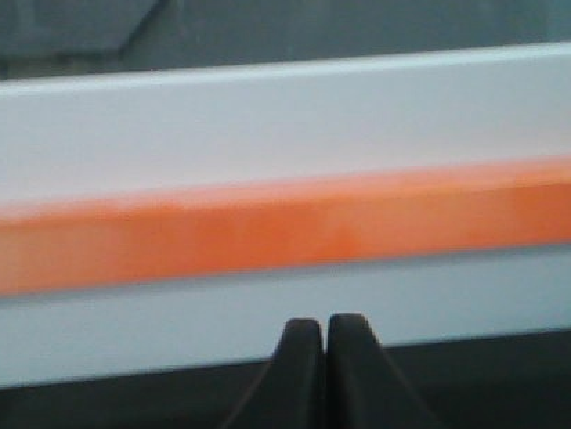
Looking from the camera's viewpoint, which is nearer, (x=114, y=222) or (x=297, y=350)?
(x=297, y=350)

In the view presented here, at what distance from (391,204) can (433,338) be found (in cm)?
6.2

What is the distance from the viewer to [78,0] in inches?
35.38

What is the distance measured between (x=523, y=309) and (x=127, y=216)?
142 millimetres

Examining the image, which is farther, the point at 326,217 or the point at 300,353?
the point at 326,217

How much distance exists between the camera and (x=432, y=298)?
0.788ft

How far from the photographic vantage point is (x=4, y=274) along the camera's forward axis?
0.706 feet

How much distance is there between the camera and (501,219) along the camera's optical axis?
21.6 centimetres

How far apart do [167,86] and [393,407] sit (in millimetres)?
159

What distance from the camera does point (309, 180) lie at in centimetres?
23.3

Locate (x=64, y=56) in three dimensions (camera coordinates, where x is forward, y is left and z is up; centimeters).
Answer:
(93.0, 29.6, 21.3)

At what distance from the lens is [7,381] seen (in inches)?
9.76

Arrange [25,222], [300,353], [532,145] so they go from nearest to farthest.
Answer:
[300,353], [25,222], [532,145]

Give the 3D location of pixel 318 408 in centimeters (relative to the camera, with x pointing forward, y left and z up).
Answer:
(9.0, -0.4, -2.5)

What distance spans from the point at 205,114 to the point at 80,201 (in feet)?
0.162

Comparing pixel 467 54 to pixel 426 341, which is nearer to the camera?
pixel 467 54

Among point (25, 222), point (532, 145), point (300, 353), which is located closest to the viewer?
point (300, 353)

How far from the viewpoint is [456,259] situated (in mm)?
233

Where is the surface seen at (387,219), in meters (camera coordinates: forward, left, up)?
(0.215, -0.032, -0.002)

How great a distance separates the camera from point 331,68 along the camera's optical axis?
0.732 feet

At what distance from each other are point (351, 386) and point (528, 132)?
16.7 cm

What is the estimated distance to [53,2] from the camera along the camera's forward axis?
0.888 metres

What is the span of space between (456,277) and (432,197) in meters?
0.038
